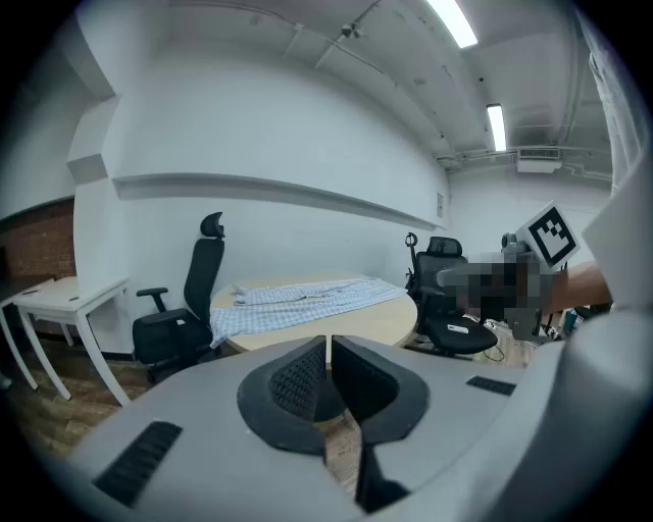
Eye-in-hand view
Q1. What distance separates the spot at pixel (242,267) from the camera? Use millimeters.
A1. 1275mm

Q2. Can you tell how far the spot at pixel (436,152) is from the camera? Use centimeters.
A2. 261.7cm

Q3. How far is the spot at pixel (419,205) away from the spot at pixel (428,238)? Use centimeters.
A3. 102.3cm

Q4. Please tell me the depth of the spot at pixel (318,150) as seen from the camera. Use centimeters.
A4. 136.8cm

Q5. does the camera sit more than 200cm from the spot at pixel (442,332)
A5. No

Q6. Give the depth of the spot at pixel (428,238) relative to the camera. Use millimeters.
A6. 3171mm

